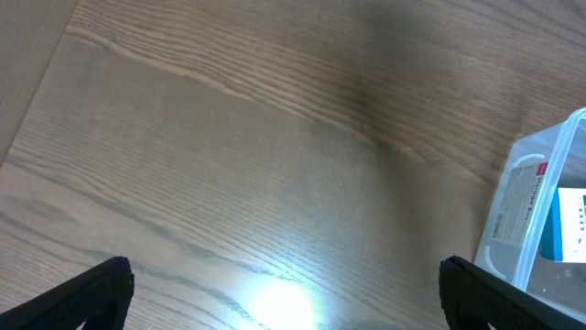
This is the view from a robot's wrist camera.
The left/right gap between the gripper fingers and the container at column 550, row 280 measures 28.2 cm right.
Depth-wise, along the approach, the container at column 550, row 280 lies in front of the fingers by 16.5 cm.
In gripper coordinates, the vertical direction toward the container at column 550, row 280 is down.
